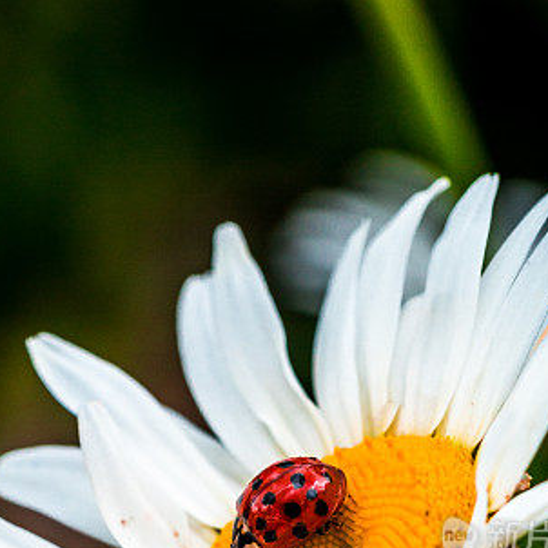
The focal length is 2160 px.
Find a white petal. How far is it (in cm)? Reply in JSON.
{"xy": [449, 309], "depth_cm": 10.5}
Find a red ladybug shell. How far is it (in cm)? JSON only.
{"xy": [285, 507], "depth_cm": 10.4}
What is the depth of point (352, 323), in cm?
11.2
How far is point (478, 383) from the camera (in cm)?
10.4
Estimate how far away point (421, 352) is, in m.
0.107
